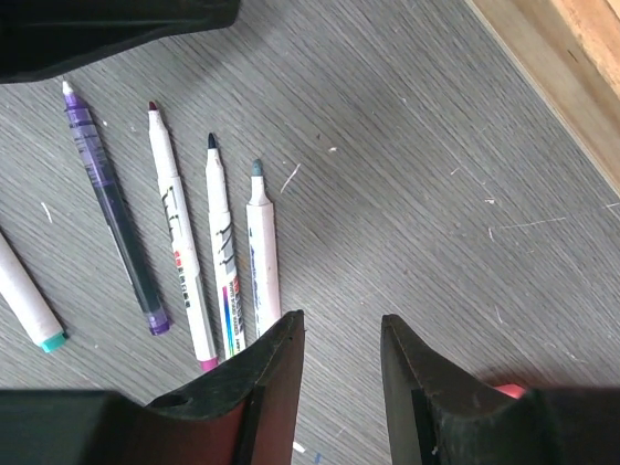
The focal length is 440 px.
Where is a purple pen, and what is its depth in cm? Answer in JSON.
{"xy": [111, 210], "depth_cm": 19.6}
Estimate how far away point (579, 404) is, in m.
0.033
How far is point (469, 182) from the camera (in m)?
0.224
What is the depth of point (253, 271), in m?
0.215
